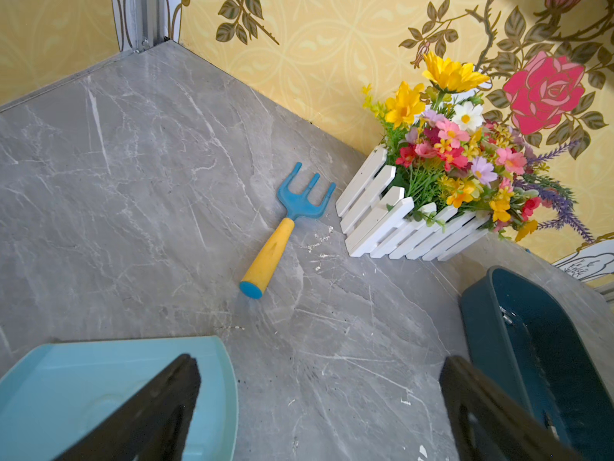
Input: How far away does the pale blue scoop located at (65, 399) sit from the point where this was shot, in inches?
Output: It's roughly 7.1 inches from the lens.
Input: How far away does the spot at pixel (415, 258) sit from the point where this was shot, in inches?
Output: It's roughly 15.8 inches from the lens.
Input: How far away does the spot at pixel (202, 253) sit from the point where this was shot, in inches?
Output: It's roughly 10.8 inches from the lens.
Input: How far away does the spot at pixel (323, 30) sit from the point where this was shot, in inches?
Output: It's roughly 16.5 inches from the lens.
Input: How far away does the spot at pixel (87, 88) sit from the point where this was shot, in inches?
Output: It's roughly 12.8 inches from the lens.
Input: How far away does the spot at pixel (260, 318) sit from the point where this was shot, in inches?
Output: It's roughly 10.3 inches from the lens.
